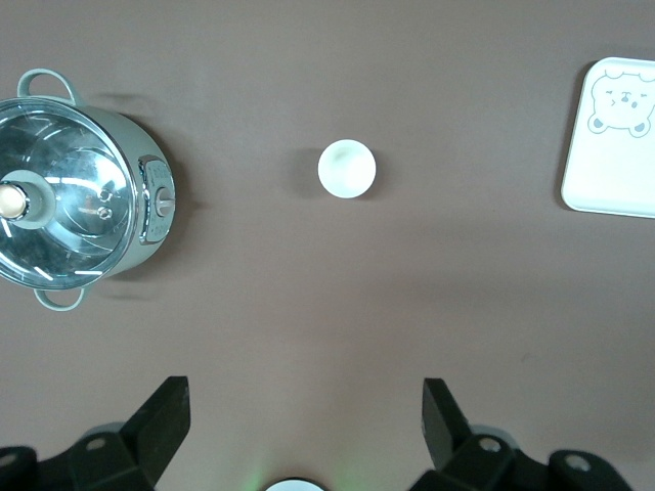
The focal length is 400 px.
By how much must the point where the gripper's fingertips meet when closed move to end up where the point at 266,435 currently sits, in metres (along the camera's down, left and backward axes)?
(0.267, 0.104, -0.537)

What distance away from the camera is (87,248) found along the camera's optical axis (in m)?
0.529

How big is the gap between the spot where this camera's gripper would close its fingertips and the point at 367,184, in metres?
0.404

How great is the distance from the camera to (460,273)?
63.7cm

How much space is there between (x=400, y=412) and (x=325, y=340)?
18.6 cm

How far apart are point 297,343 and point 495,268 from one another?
1.137 feet

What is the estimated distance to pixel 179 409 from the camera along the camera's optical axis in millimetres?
145

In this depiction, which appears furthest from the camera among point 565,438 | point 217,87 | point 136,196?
point 565,438

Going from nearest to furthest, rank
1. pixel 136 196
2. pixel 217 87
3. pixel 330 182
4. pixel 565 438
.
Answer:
pixel 136 196 → pixel 330 182 → pixel 217 87 → pixel 565 438

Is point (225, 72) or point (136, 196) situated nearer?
point (136, 196)

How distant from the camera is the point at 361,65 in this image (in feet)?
1.910

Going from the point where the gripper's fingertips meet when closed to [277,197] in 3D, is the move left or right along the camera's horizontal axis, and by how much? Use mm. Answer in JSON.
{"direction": "left", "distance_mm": 72}

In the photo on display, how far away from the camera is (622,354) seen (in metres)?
0.656

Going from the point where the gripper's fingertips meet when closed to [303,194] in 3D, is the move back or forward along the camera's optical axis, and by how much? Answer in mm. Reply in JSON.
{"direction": "forward", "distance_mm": 456}

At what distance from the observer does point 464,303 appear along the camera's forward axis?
646 mm

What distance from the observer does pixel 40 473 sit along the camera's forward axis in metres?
0.103

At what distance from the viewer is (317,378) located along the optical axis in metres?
0.678

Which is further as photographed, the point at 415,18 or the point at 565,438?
the point at 565,438

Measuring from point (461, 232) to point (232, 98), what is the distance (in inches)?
16.03

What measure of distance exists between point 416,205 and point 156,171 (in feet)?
1.249

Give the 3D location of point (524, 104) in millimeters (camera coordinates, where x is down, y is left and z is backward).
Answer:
(-216, -288, -586)

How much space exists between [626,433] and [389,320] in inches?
18.27

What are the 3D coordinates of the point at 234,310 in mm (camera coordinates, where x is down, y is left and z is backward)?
(100, 159, -659)

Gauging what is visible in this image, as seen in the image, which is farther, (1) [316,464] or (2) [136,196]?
(1) [316,464]

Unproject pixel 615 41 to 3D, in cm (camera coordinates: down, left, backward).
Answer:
(-30.1, -41.0, -56.7)

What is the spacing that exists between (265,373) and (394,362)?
0.221m

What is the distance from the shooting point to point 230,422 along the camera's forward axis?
69.8cm
